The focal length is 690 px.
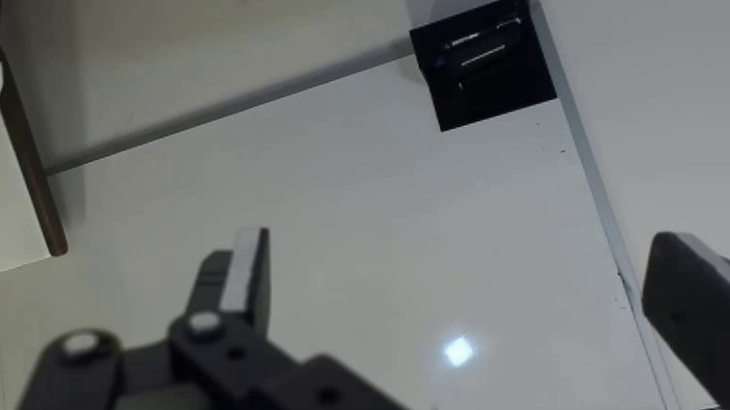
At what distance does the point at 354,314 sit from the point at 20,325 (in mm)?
793

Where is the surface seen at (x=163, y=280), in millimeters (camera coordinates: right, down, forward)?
(-429, 160, 1449)

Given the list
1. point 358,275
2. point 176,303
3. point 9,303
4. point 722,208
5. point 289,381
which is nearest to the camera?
point 289,381

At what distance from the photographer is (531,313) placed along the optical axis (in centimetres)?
124.2

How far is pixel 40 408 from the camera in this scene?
0.094 metres

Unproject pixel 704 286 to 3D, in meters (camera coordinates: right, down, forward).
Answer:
(0.068, 0.016, 0.144)

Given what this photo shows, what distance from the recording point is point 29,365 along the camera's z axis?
1.529 m

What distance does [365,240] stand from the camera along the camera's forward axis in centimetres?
133.0

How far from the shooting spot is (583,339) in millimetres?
1218

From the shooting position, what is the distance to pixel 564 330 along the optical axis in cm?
122.7

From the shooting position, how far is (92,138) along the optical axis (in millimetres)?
1525

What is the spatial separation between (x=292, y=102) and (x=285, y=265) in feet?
1.079

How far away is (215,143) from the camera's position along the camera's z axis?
1.434 m

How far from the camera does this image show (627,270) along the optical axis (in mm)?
1205

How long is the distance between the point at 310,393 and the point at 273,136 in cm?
132.7

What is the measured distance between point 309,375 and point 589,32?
1.255 meters

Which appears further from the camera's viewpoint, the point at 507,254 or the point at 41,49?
the point at 41,49

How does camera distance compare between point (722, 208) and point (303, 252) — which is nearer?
point (722, 208)

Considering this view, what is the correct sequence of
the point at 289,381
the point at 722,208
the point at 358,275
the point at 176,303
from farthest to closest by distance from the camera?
the point at 176,303 → the point at 358,275 → the point at 722,208 → the point at 289,381

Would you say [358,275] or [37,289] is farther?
[37,289]

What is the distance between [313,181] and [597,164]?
0.527m

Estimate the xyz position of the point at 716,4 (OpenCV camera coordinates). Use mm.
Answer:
(589, -339, 1184)

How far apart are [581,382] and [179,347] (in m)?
1.210
